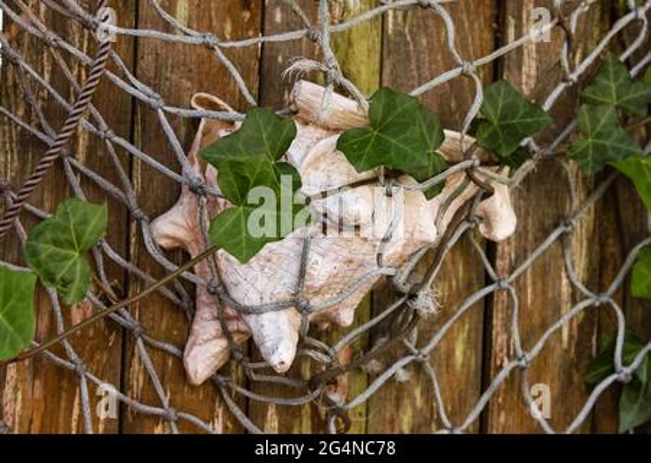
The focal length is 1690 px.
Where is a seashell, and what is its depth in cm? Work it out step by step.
Position in the image: (329, 240)
Edges: (198, 298), (479, 151)
Size in pixels = √((479 - 198)² + (298 - 151)²) = 317 px
True size ≈ 17.0 cm
Depth = focal length × true size / size in pixels = 1690 × 17.0 / 317 = 90.6 cm
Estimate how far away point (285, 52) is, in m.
0.954
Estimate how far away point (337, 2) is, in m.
0.947
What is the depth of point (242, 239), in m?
0.846
